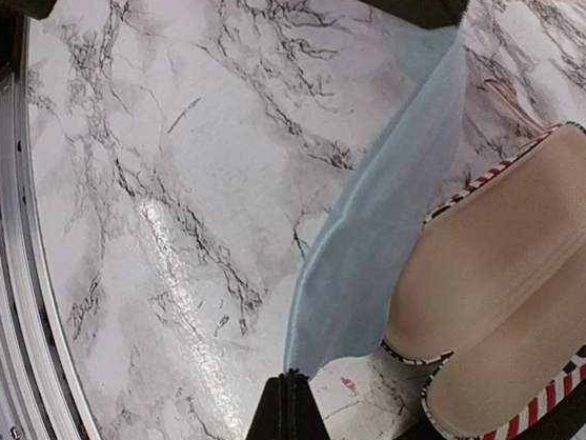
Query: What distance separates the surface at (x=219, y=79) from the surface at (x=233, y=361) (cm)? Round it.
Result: ~16 centimetres
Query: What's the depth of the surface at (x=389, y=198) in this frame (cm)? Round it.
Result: 12 centimetres or so.
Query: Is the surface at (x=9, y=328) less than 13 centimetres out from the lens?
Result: no
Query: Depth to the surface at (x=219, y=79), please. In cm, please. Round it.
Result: That's 21 centimetres.
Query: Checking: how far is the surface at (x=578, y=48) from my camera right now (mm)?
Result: Maybe 191 millimetres.
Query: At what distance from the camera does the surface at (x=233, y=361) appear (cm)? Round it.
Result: Approximately 17 centimetres.
